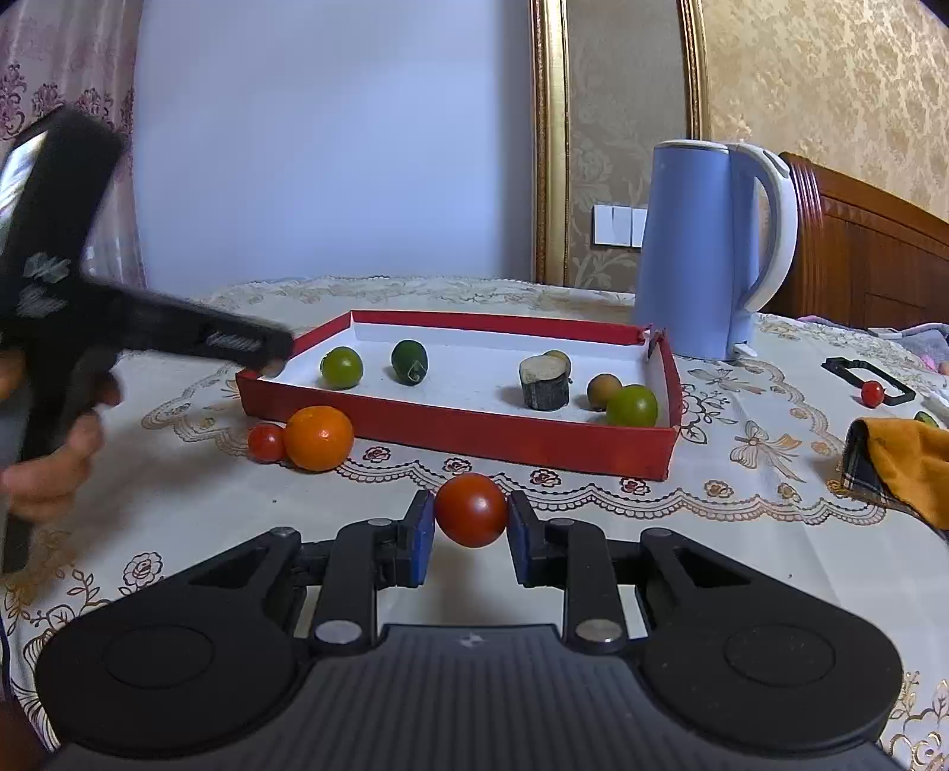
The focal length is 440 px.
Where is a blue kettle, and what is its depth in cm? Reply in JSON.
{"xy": [703, 282], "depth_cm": 39.6}
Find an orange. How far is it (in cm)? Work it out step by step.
Location: (318, 435)
Edges: (318, 405), (318, 471)
Apparent span = 471 - 405 = 66 px
True span: about 4.0 cm
Depth = focal length * true span / apparent span = 440 * 4.0 / 66 = 26.7 cm
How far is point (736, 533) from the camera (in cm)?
19.5
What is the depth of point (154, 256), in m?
1.10
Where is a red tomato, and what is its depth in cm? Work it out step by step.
Location: (469, 502)
Edges: (446, 534), (496, 485)
Apparent span = sqrt((496 - 446)^2 + (534 - 485)^2) = 70 px
True span: about 2.2 cm
Depth = focal length * true span / apparent span = 440 * 2.2 / 70 = 13.8 cm
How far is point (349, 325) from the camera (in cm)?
46.4
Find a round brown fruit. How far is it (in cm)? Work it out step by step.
Location: (601, 389)
Edges: (590, 405), (613, 375)
Apparent span = sqrt((613 - 590)^2 + (405 - 375)^2) = 38 px
True span: about 2.7 cm
Depth = focal length * true span / apparent span = 440 * 2.7 / 38 = 31.3 cm
